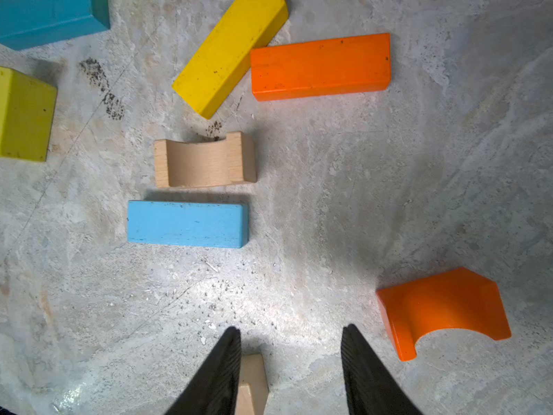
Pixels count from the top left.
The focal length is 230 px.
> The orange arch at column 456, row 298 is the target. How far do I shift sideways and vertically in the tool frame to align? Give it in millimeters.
right: 104 millimeters, down: 22 millimeters
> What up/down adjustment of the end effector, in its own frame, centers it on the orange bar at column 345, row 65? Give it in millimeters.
up: 96 millimeters
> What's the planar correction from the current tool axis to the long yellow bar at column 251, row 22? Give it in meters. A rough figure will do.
left: 0.02 meters, up: 0.12 meters
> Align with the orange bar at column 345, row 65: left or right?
right
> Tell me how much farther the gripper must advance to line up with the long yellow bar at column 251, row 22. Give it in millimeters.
129 millimeters
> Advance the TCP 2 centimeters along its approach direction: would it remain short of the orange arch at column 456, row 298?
yes
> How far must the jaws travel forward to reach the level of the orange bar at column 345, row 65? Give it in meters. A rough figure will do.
0.11 meters
